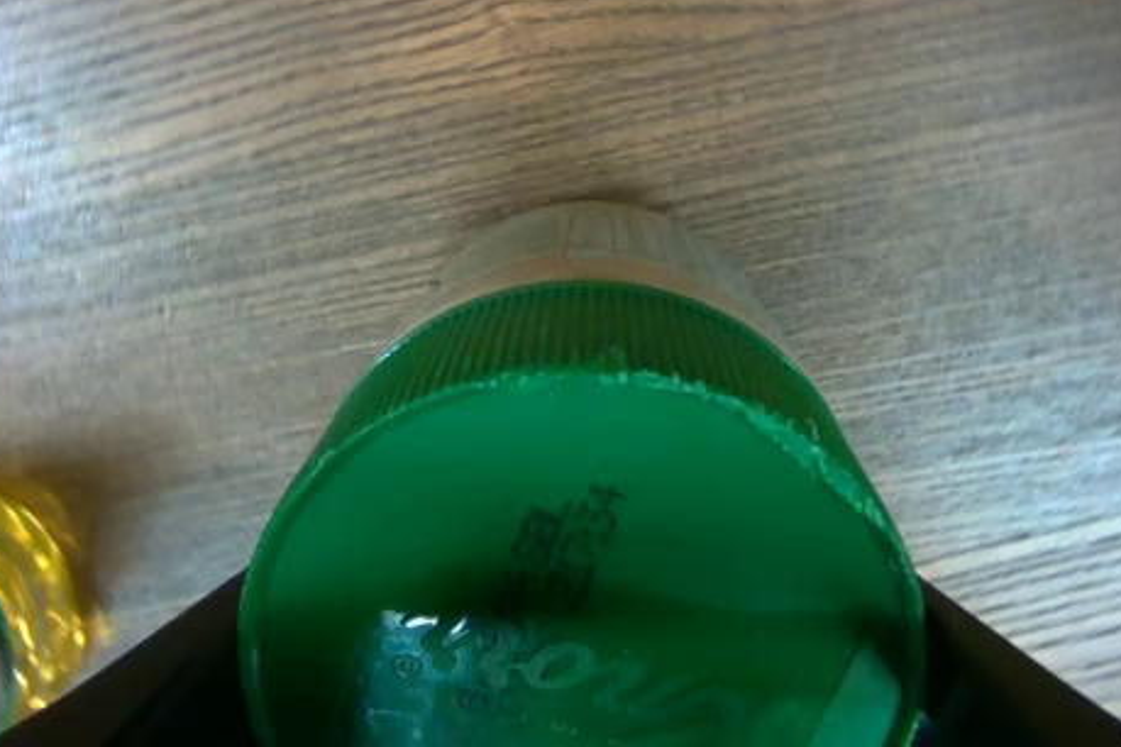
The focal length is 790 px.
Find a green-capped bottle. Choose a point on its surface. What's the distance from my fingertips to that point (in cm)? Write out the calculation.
Where the fingertips would meet: at (578, 597), depth ≈ 9.5 cm
Green-capped bottle: at (580, 560), depth ≈ 7.3 cm
Ahead = object depth - fingertip depth = 7.3 - 9.5 = -2.2 cm
Right of the fingertips ≈ 0.0 cm
Down from the fingertips ≈ -1.2 cm
Distance = √(ahead² + right² + down²) = √((-2.2)² + 0.0² + (-1.2)²) = 2.5 cm
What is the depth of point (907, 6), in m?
0.142
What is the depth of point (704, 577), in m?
0.073
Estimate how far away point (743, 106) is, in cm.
14.5
